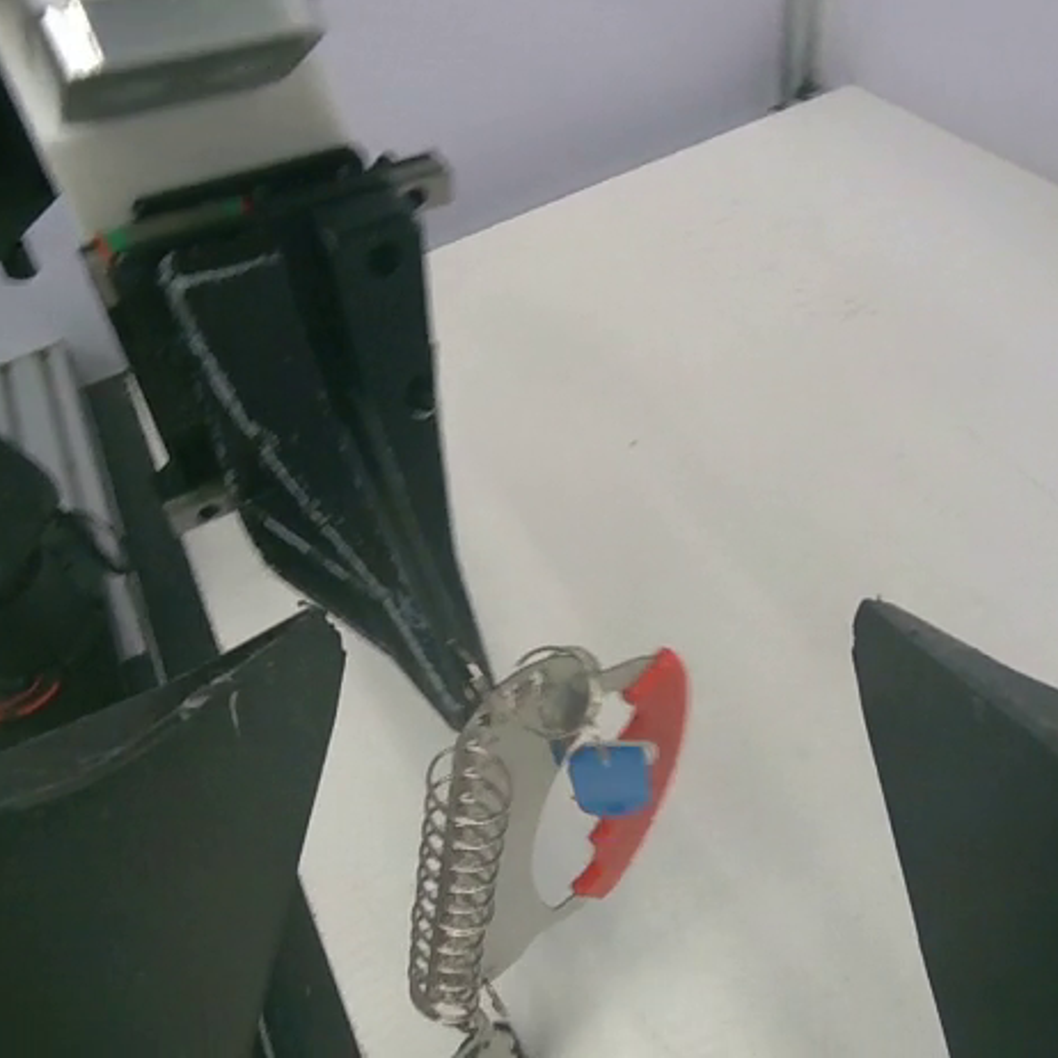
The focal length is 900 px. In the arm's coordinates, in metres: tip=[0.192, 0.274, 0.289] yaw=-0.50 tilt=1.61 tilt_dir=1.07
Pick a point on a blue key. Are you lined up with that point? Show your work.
Blue key: at (610, 772)
Spot straight below the gripper: (676, 1025)
Error right in the image ≈ -0.009 m
Error up in the image ≈ 0.026 m
Image right, in the arm's axes = (cos(yaw), sin(yaw)) = (cos(-0.50), sin(-0.50)) = (0.878, -0.479)
Image up, in the arm's axes = (-sin(yaw), cos(yaw)) = (0.479, 0.878)
Move = error right * image right + error up * image up = -0.009 * (0.878, -0.479) + 0.026 * (0.479, 0.878) = (0.005, 0.027) m
New position = tip + move = (0.192, 0.274) + (0.005, 0.027) = (0.197, 0.301) m
Length of the move = sqrt(0.005^2 + 0.027^2) = 0.027 m
Lined up (within 0.02 m)? 0.027 >= 0.02, so no
